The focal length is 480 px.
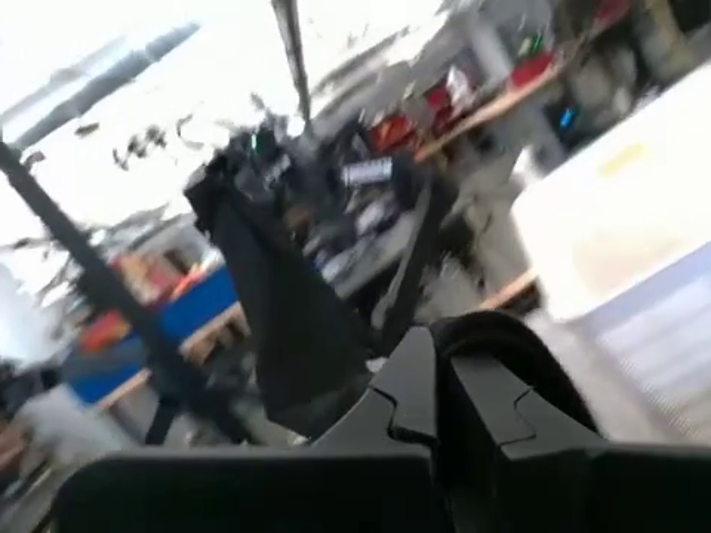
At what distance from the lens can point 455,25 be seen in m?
4.309

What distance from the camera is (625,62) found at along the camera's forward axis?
3979 millimetres

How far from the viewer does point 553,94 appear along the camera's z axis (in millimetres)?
4189

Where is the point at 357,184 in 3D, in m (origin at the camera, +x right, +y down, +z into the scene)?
(0.006, -0.151, 0.883)

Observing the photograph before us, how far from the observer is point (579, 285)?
22.44 inches

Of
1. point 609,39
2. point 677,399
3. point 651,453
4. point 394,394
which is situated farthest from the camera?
point 609,39

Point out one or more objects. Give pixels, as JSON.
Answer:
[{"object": "cloth", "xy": [271, 282]}]

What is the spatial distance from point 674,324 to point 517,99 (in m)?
4.228

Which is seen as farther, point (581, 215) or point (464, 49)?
point (464, 49)

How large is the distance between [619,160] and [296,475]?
2.407ft

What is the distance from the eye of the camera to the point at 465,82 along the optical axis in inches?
171.07

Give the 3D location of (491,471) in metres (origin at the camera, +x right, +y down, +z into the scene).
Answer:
(0.018, 0.028, 0.063)

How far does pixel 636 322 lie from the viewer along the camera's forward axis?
51.9 cm

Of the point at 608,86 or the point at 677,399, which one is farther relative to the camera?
the point at 608,86

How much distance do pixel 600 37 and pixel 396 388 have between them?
16.014 feet

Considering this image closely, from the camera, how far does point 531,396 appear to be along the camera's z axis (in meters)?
0.070

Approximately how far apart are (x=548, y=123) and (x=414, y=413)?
4.721 metres

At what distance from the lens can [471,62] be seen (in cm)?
432.6
